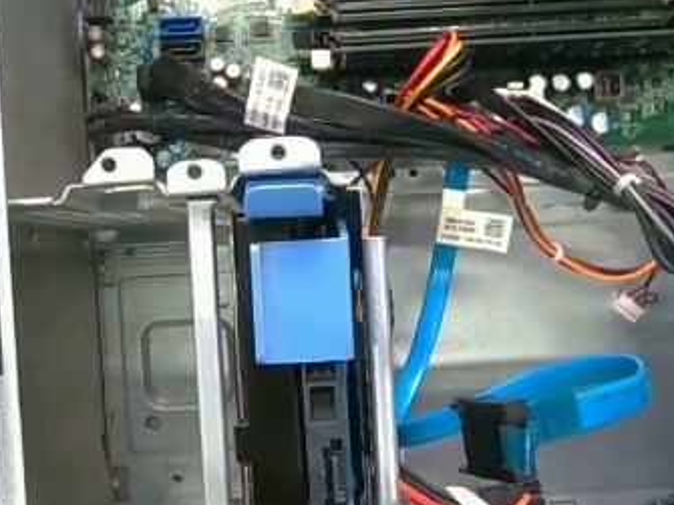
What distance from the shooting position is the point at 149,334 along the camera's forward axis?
32.0 cm

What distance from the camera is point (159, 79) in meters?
0.26

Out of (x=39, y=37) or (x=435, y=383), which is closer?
(x=39, y=37)

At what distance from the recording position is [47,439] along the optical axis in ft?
0.76

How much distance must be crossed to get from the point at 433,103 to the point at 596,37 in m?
0.07

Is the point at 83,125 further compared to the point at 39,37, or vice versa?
the point at 83,125

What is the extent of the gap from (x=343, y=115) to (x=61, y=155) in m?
0.09

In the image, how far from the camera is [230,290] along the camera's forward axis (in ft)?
0.57

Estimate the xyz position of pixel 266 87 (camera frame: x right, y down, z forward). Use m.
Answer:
(-0.021, -0.048, 0.234)

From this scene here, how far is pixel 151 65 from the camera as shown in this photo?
0.866 ft

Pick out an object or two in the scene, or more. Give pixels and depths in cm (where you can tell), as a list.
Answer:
- disk [298,296]: 16.9 cm
- flat blue data cable [558,389]

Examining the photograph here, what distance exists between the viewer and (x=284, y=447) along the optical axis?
0.17 m

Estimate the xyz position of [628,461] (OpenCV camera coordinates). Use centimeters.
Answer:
(12.0, 8.7, 33.1)

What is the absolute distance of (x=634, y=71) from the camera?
313 millimetres

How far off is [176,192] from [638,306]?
0.736 feet

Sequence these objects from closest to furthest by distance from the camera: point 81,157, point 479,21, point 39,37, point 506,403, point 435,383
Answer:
point 506,403, point 39,37, point 81,157, point 479,21, point 435,383

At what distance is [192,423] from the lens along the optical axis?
0.32 meters
